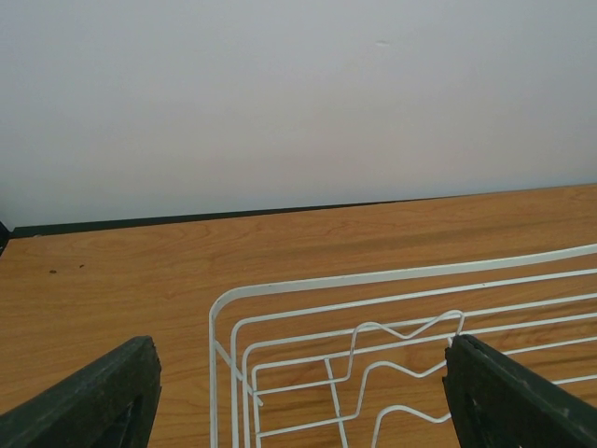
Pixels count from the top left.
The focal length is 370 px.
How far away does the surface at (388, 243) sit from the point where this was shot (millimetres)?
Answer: Its depth is about 420mm.
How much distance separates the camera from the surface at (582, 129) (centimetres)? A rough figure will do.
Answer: Depth: 43cm.
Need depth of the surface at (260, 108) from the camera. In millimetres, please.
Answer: I'd say 371mm.
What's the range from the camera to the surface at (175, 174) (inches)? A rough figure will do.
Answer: The surface at (175, 174) sits about 17in away.
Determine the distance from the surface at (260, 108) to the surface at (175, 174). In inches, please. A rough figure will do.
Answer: They're about 5in apart.
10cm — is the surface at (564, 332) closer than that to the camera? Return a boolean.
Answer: false
